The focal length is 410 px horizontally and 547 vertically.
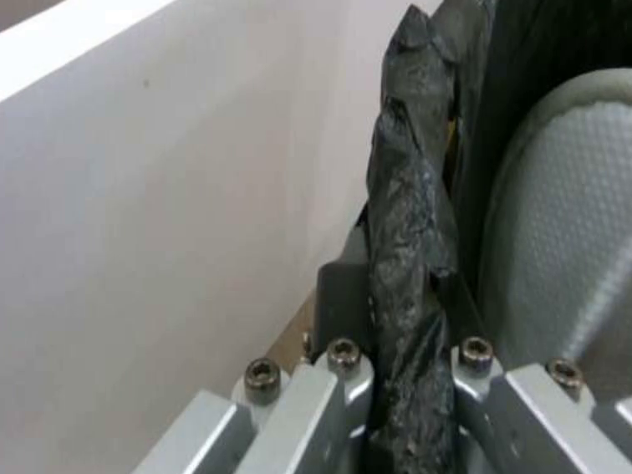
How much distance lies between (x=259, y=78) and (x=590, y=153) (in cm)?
20.4

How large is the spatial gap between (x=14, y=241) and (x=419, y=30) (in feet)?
0.607

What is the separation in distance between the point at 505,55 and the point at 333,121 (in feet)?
0.862

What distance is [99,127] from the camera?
0.201 meters

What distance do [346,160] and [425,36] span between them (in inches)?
14.34

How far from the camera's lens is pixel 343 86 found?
40.1 cm

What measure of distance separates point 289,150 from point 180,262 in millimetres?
122

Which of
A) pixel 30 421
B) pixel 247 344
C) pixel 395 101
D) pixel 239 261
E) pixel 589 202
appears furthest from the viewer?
pixel 247 344

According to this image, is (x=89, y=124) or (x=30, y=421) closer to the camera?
(x=89, y=124)

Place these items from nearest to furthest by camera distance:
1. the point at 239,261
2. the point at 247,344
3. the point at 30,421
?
the point at 30,421 → the point at 239,261 → the point at 247,344

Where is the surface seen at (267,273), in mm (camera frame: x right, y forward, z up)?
(-52, 450, -30)

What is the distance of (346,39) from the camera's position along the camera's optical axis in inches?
14.51

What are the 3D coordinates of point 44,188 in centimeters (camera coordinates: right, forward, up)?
(-12.2, 19.2, 1.6)

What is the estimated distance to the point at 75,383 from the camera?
266mm

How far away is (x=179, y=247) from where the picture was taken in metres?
0.295

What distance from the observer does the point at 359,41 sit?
0.389 metres

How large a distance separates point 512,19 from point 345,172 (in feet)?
1.181

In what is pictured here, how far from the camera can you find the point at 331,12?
1.072ft

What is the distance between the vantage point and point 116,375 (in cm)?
29.9

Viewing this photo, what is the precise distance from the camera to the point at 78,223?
21.5cm

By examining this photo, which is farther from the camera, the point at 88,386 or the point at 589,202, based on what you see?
the point at 88,386

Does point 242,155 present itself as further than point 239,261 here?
No

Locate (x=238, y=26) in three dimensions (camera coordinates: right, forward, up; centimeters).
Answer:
(-4.5, 24.7, 9.3)
